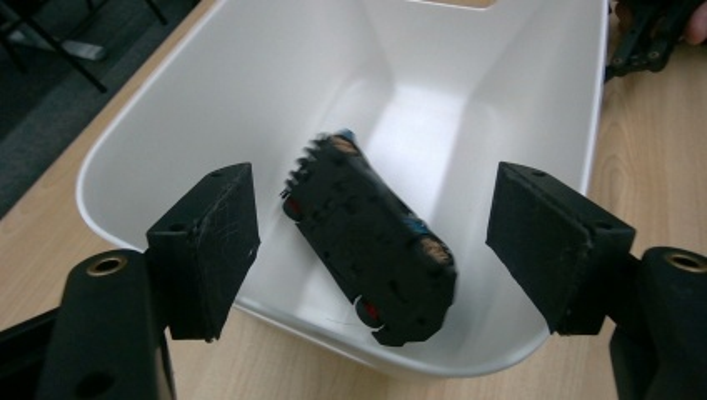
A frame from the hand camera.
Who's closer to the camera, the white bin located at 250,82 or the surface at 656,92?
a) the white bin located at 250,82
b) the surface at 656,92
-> a
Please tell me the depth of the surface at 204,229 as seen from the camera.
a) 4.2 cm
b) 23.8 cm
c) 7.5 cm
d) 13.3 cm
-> c
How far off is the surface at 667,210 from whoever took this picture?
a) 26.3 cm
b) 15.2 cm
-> a
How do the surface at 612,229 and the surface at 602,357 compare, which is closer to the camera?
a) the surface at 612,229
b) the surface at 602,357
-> a
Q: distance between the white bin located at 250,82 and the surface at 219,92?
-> 3.0 cm
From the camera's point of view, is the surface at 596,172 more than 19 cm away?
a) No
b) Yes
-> b
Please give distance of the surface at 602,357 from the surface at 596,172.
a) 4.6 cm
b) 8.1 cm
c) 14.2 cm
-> c
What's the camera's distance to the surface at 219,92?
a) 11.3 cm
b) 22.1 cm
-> b
